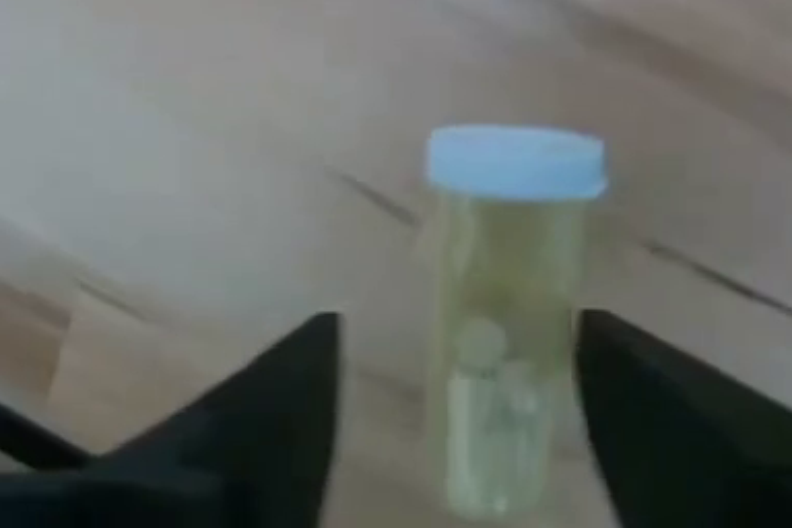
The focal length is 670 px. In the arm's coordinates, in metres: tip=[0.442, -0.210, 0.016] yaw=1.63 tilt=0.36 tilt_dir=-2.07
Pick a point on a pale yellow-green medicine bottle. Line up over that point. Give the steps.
Pale yellow-green medicine bottle: at (516, 178)
Where the gripper would land: (466, 328)
Offset right in the image: about 0.008 m
Offset up in the image: about 0.027 m
Image right, in the arm's axes = (cos(yaw), sin(yaw)) = (cos(1.63), sin(1.63)) = (-0.059, 0.998)
Image up, in the arm's axes = (-sin(yaw), cos(yaw)) = (-0.998, -0.059)
Move = offset right * image right + offset up * image up = 0.008 * (-0.059, 0.998) + 0.027 * (-0.998, -0.059) = (-0.027, 0.006) m
Target = tip + move = (0.442, -0.210) + (-0.027, 0.006) = (0.415, -0.204) m
Distance to move = sqrt((-0.027)^2 + 0.006^2) = 0.028 m
Lined up before moving (within 0.02 m)? 0.028 >= 0.02, so no
